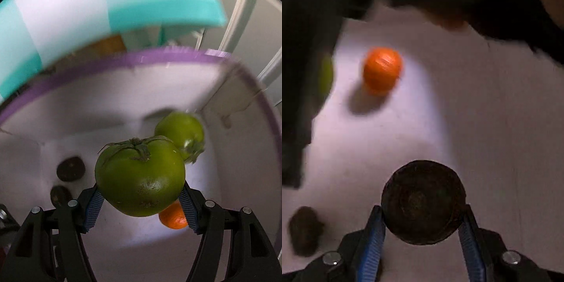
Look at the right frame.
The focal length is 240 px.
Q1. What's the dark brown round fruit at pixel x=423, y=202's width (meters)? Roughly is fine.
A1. Somewhere near 0.04 meters.

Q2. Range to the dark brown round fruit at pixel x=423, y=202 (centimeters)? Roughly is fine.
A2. Its depth is about 11 centimeters.

